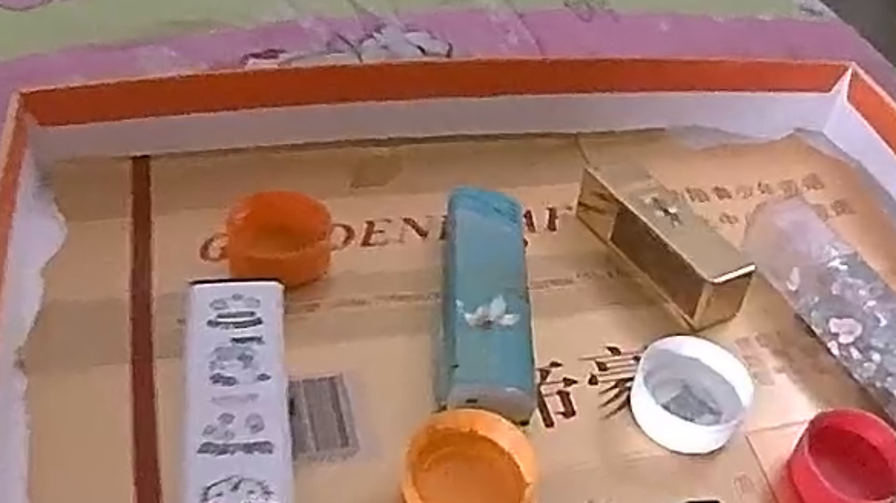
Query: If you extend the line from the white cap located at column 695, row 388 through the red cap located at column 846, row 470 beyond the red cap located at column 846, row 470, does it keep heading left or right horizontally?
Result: right
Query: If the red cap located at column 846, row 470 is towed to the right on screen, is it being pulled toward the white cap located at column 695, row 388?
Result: no
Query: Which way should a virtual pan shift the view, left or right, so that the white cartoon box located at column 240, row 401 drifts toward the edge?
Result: right
